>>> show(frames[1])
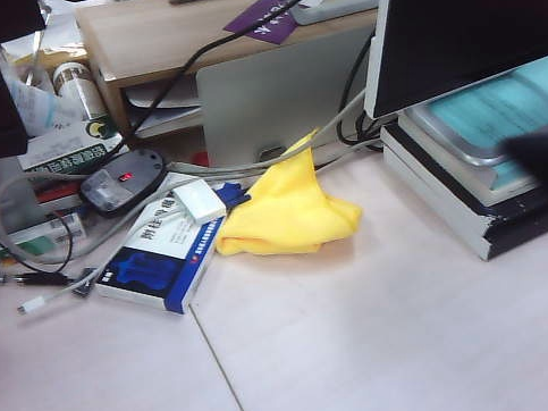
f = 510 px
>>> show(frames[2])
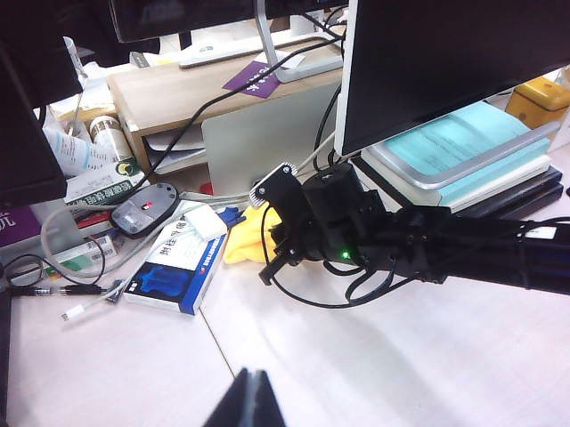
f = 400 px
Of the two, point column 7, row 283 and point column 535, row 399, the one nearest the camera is point column 535, row 399.
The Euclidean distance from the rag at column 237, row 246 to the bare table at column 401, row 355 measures 26.4 cm.
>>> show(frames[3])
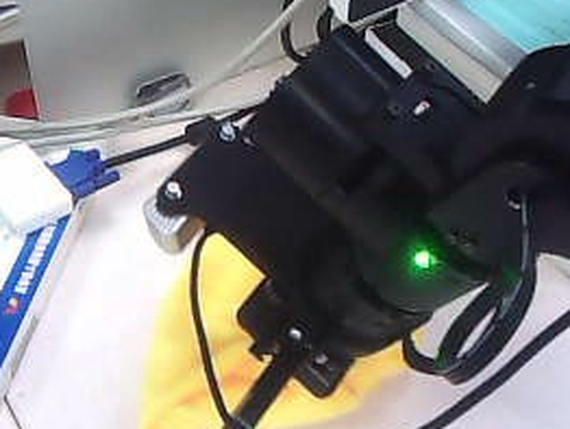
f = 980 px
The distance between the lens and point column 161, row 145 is 66.3 cm.
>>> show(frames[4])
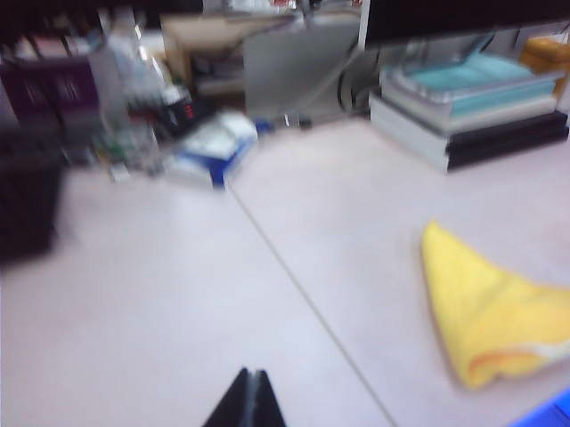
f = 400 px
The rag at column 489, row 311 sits 37.5 cm from the camera.
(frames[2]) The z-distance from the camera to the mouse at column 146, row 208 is 61.2 cm.
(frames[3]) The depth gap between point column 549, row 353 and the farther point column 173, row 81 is 12.9 cm.
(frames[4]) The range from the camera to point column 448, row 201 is 58.1 cm.
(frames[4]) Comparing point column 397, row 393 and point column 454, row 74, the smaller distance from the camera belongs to point column 397, row 393.
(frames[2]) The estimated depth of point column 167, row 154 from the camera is 64.8 cm.
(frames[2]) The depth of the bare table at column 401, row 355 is 49.4 cm.
